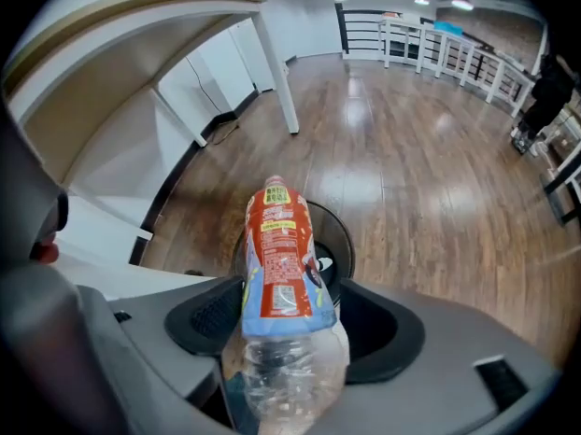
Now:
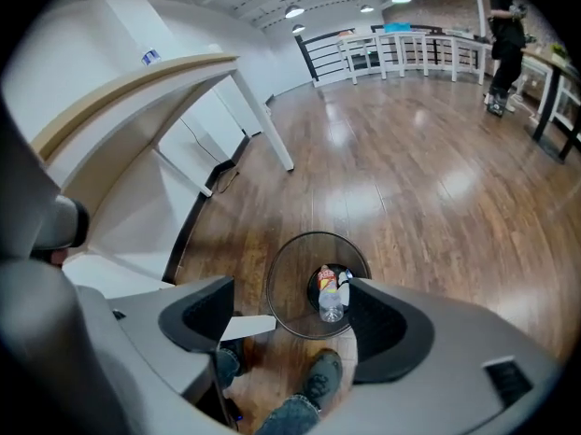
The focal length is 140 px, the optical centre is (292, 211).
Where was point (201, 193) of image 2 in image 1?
[194, 142]
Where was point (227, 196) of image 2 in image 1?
[221, 149]
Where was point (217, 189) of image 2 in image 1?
[212, 140]
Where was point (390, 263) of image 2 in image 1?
[374, 255]
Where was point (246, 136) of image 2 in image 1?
[255, 91]
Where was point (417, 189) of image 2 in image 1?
[421, 189]
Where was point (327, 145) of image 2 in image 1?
[340, 117]
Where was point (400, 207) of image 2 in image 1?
[399, 201]
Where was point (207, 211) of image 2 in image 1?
[198, 161]
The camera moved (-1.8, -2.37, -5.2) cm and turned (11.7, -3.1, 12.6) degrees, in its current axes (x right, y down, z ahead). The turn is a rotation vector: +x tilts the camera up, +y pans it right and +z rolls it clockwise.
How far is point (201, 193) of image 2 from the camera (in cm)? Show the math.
In image 1: (194, 142)
Lens distortion: too large to triangulate
Depth ≈ 126.4 cm
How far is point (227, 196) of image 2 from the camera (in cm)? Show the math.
In image 1: (221, 149)
Lens distortion: too large to triangulate
Depth ≈ 114.0 cm
